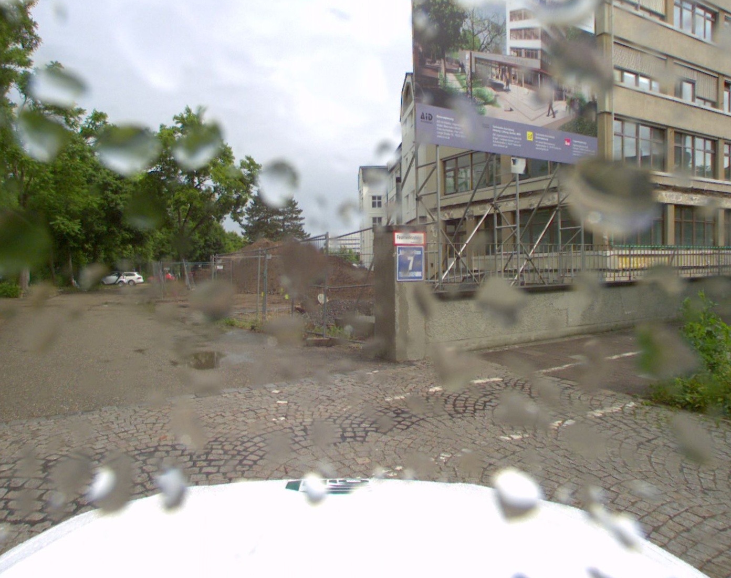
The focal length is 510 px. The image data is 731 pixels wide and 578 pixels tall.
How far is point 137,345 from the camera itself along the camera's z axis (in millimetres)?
9200

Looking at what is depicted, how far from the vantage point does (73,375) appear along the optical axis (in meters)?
6.38

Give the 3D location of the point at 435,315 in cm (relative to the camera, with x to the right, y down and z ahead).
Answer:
(103, 40, 799)

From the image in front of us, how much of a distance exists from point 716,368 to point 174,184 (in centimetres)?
3085

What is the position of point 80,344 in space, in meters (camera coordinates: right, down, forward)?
(-5.53, 1.07, 9.37)

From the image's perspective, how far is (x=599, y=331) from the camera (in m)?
10.3

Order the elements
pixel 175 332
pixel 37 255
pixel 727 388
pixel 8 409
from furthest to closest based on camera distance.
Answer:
pixel 37 255
pixel 175 332
pixel 727 388
pixel 8 409

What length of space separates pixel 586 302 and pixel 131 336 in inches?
367

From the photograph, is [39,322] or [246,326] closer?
[246,326]

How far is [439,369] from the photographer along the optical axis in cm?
710

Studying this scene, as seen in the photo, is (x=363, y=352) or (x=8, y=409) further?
(x=363, y=352)

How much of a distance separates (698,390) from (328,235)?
5.93 meters

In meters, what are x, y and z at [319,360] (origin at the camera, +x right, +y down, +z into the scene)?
(-0.71, 1.04, 7.42)

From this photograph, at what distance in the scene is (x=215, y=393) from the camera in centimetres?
567

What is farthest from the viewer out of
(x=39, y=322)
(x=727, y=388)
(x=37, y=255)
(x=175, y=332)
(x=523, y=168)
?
(x=37, y=255)

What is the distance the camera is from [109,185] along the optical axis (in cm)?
3819

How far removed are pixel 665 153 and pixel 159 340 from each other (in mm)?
29959

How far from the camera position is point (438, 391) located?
5922 mm

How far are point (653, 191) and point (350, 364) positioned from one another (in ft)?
88.4

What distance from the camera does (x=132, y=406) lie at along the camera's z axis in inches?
199

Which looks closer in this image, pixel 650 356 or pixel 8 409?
pixel 8 409

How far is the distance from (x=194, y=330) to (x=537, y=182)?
2329 centimetres

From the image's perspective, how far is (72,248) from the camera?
126 ft
